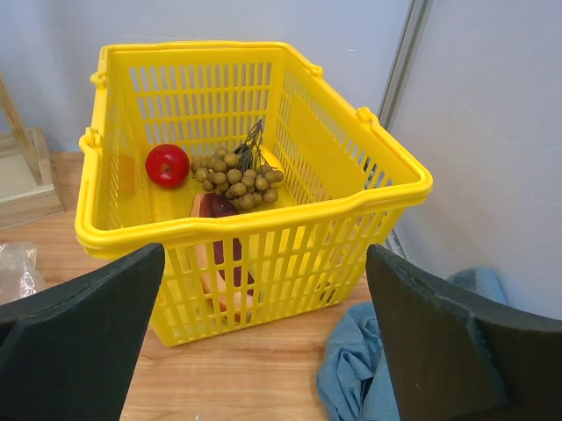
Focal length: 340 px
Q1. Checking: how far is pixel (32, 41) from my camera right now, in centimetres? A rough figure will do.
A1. 61 centimetres.

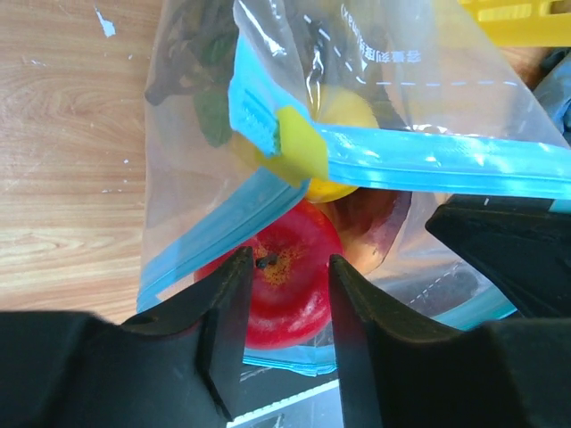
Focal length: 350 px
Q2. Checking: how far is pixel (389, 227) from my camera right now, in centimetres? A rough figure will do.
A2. 18 centimetres.

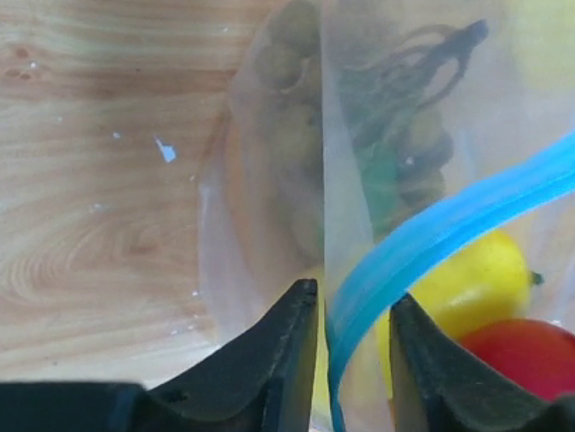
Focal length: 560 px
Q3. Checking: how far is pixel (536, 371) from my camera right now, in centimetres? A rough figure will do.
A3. 16 centimetres.

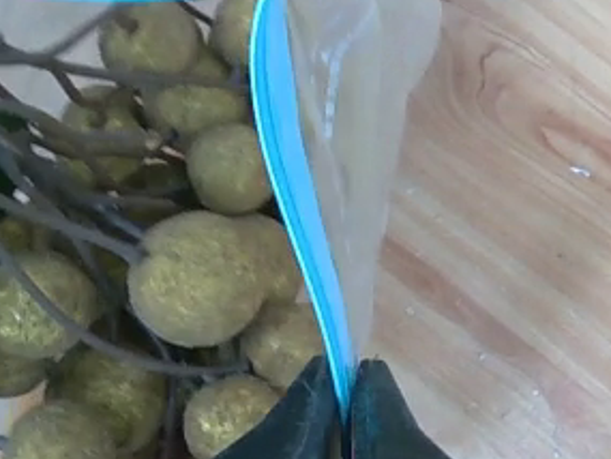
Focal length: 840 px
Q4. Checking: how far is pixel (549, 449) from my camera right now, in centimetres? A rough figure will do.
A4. 37 centimetres.

